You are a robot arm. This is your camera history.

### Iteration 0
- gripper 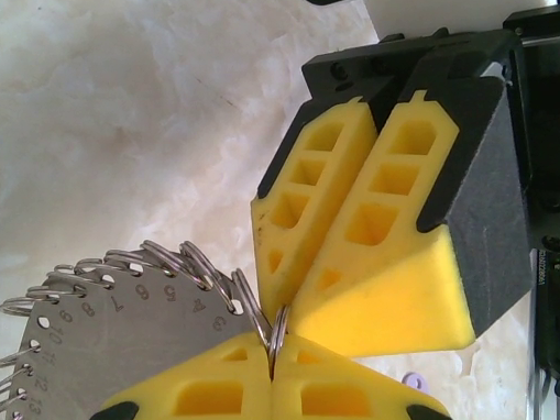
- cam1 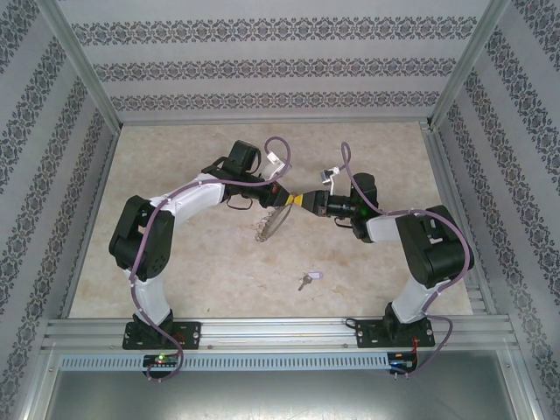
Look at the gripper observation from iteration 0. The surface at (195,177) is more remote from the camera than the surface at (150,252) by 151 millimetres.
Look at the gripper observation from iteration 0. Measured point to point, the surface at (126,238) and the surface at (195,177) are 56 millimetres apart.

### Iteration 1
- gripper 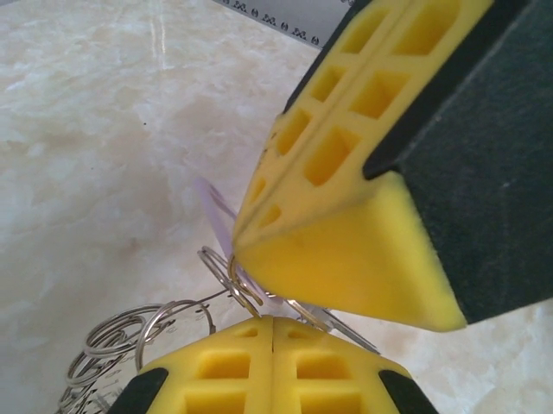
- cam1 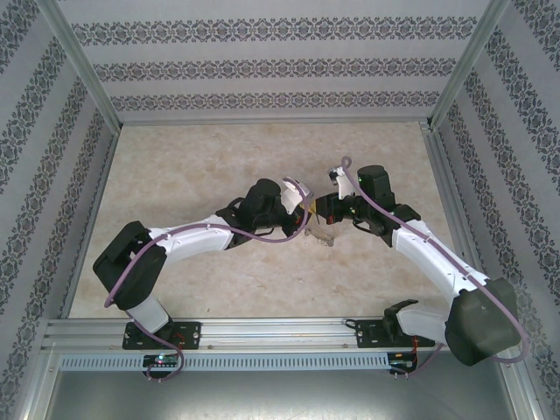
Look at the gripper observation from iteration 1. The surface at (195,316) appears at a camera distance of 238 millimetres.
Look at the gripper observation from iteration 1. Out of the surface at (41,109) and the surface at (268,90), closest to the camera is the surface at (41,109).
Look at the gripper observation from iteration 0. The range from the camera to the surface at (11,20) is 225 millimetres.
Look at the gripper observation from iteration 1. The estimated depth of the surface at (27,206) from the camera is 261 millimetres.
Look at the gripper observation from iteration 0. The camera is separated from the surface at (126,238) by 220 millimetres.
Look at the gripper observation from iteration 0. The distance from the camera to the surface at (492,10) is 115 millimetres.
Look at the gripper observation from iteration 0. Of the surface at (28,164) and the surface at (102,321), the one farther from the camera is the surface at (28,164).
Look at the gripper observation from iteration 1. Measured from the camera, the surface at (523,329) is 279 millimetres away.
